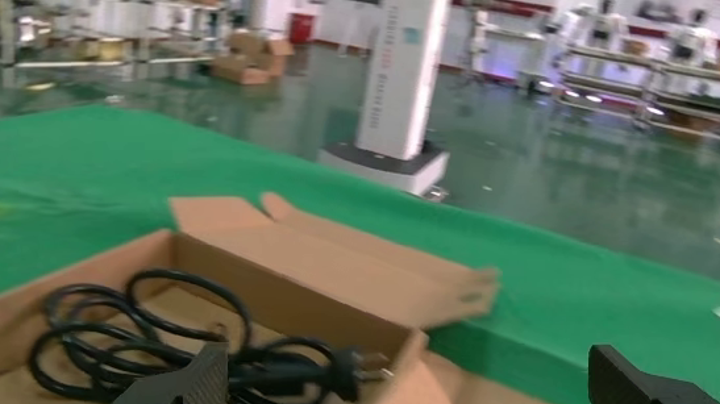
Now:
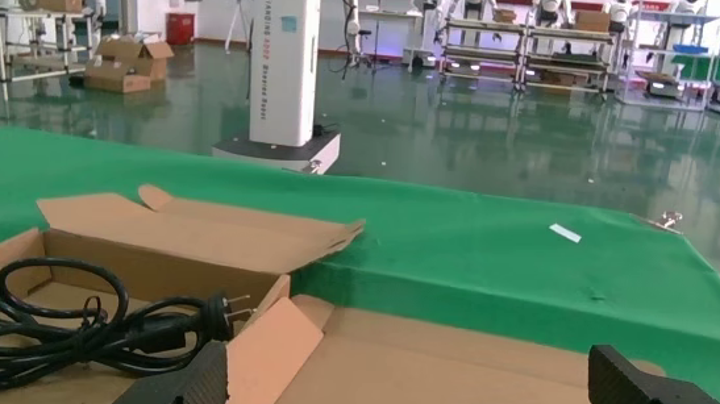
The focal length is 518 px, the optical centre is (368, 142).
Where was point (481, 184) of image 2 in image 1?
[589, 226]
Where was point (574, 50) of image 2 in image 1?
[712, 93]
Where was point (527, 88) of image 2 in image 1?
[650, 128]
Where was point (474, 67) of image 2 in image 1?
[593, 99]
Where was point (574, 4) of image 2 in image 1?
[717, 42]
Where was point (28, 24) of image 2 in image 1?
[170, 12]
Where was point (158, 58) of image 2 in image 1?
[279, 55]
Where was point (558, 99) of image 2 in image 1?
[684, 144]
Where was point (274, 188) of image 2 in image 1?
[395, 214]
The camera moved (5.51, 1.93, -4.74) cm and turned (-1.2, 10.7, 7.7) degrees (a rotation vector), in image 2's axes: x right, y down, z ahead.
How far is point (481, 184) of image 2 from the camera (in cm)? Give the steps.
Same point in image 1: (589, 226)
Lens distortion: small
Without the rotation = (589, 226) rotated by (1.2, -10.7, -7.7) degrees = (490, 188)
Parallax in x = 490 − 481 = 9 px, too small to triangulate
Depth ≈ 308.8 cm
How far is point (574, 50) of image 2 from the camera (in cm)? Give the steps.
Same point in image 1: (712, 93)
Lens distortion: small
Without the rotation = (712, 93) rotated by (1.2, -10.7, -7.7) degrees = (579, 52)
Parallax in x = 579 − 574 = 5 px, too small to triangulate
Depth ≈ 585.4 cm
